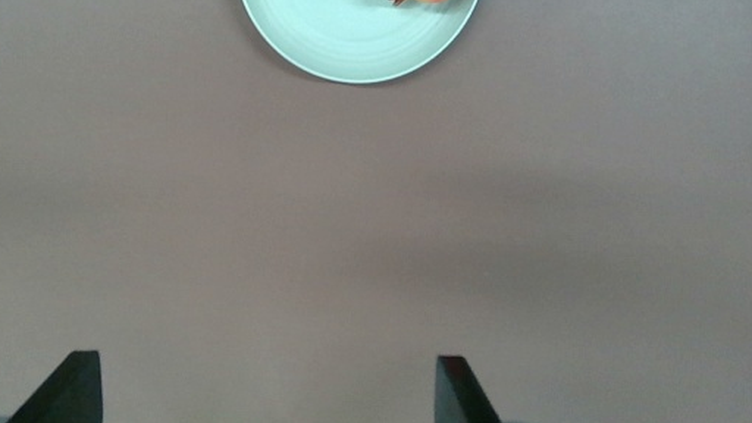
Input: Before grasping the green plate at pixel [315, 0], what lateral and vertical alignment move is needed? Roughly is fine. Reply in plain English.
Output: In the plane normal to the approach direction, the tool must move to align with the green plate at pixel [315, 0] by 18 mm right and 166 mm up.
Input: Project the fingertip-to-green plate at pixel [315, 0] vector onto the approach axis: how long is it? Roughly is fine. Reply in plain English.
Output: Depth-wise, along the approach, the green plate at pixel [315, 0] lies in front of the fingers by 391 mm.
